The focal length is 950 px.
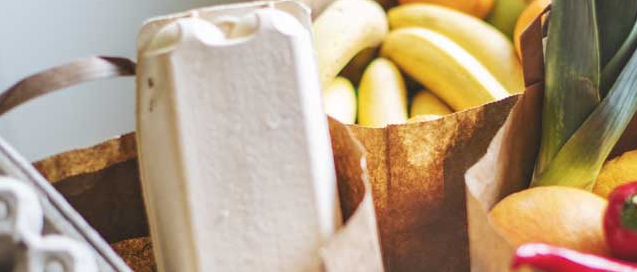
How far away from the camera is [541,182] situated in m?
0.76

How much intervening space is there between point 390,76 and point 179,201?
0.36 m

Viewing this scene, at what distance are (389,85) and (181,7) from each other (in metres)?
0.84

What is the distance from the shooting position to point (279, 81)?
66 centimetres

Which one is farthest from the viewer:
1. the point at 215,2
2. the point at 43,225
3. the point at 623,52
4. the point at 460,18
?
the point at 215,2

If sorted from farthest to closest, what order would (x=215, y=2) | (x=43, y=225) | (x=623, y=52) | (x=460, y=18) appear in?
(x=215, y=2), (x=460, y=18), (x=623, y=52), (x=43, y=225)

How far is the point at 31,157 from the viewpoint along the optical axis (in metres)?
1.56

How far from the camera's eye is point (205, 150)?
2.13 feet

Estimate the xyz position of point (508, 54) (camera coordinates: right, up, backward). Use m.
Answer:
(0.19, 0.08, -0.96)

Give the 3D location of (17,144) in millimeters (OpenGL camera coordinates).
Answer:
(-473, -12, -1540)

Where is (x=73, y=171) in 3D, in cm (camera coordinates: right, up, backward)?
(-20, -3, -78)

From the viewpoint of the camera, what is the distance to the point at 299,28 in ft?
2.21

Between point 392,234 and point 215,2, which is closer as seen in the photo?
point 392,234

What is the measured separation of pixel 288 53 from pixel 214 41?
0.05 metres

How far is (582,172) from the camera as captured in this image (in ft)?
2.45

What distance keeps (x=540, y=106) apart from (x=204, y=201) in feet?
0.97

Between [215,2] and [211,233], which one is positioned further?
[215,2]

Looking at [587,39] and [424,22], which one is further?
[424,22]

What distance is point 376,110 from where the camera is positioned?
904mm

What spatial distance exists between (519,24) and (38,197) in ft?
1.84

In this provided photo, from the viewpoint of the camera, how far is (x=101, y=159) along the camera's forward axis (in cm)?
79

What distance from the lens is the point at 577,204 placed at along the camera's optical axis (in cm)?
67

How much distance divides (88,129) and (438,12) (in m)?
0.85
